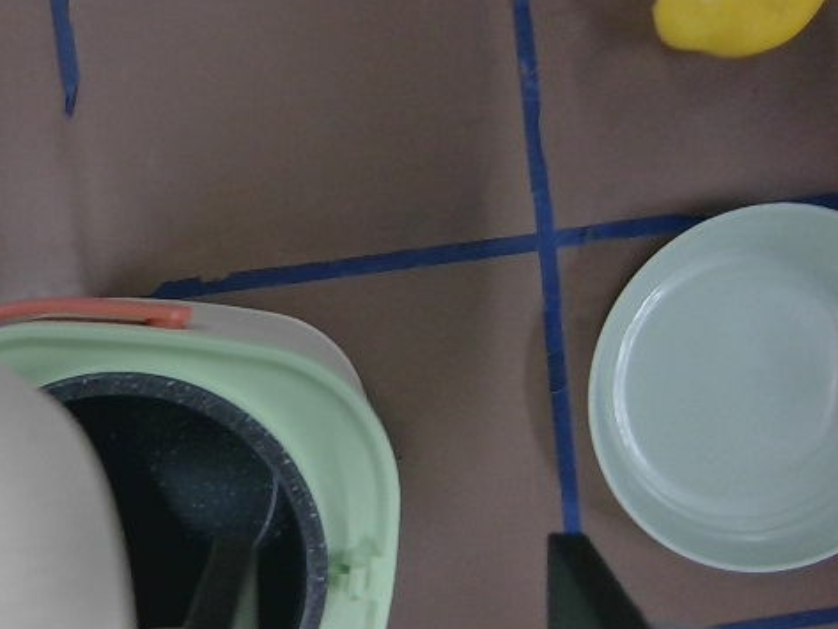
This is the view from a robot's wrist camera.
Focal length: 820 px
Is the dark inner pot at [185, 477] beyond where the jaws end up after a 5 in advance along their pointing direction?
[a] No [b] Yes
[b]
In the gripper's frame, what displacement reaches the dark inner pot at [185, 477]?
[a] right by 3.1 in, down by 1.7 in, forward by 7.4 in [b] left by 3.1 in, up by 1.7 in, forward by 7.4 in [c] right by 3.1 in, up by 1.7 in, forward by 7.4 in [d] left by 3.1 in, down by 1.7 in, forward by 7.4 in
[d]
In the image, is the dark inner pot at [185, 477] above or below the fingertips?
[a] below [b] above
[b]
